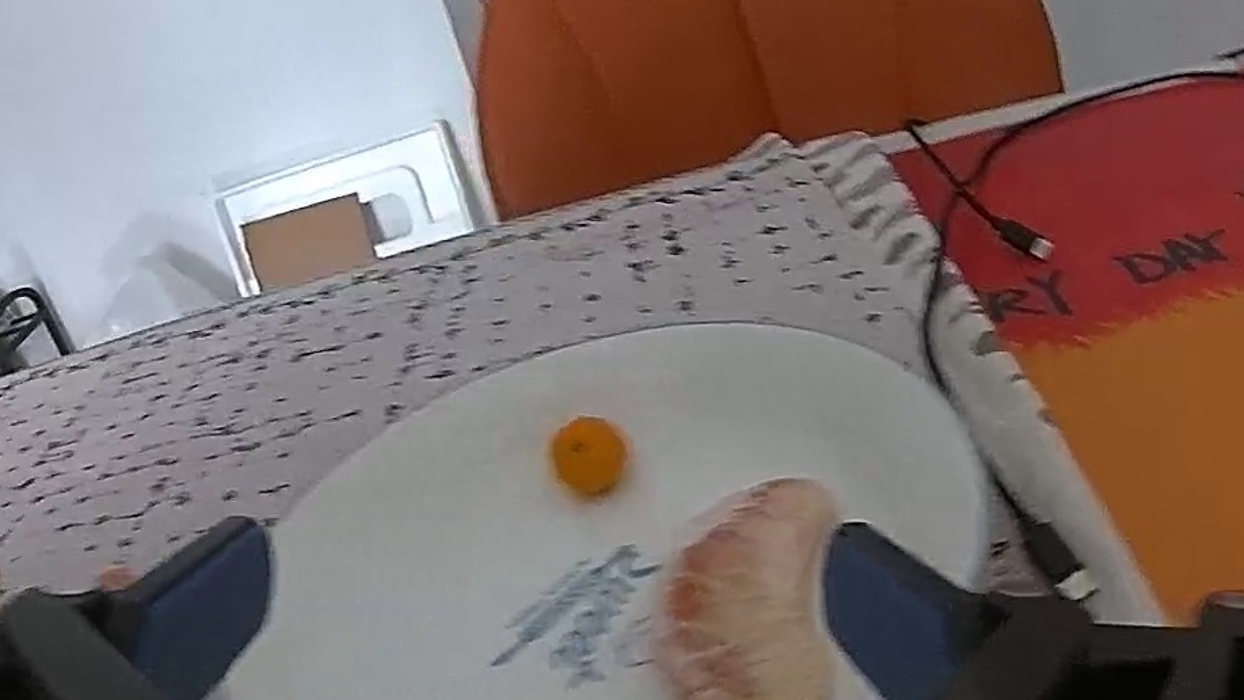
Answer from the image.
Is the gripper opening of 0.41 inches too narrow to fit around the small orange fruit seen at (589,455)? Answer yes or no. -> Yes.
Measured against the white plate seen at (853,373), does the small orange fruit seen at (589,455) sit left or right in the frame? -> left
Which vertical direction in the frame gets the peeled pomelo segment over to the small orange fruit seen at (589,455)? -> up
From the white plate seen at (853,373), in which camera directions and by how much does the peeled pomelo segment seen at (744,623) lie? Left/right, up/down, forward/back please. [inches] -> left 1.7, down 2.2 and back 2.2
